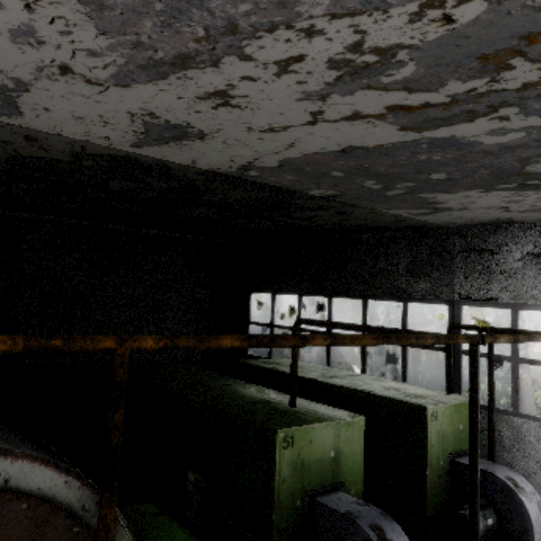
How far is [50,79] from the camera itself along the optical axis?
4559 mm

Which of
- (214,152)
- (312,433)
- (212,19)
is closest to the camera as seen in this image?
(212,19)

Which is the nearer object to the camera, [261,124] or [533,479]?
[261,124]

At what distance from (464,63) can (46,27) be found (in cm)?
336

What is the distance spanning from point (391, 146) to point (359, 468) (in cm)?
541

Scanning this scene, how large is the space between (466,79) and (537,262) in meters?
8.63

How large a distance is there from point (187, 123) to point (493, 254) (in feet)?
30.5

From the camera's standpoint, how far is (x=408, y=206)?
1056 cm

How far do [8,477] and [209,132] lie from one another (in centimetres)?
423

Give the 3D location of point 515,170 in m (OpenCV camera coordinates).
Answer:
(3.40, -1.47, 7.42)

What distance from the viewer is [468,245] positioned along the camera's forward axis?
512 inches

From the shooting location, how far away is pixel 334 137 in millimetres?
6152

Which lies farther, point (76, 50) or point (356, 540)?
point (356, 540)

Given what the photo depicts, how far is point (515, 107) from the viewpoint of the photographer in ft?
16.6

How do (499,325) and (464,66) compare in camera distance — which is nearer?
(464,66)

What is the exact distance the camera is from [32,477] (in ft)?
12.4

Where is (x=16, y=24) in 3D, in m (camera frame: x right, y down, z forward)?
(-1.98, -1.92, 3.54)

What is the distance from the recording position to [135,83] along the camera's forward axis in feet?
15.2

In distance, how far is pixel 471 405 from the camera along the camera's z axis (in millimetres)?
7534

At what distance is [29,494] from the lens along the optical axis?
3.75m

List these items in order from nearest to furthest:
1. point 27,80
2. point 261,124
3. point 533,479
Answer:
point 27,80
point 261,124
point 533,479

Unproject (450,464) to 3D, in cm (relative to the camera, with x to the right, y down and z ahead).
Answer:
(346, 376, 1078)

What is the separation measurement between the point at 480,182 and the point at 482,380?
32.8 m
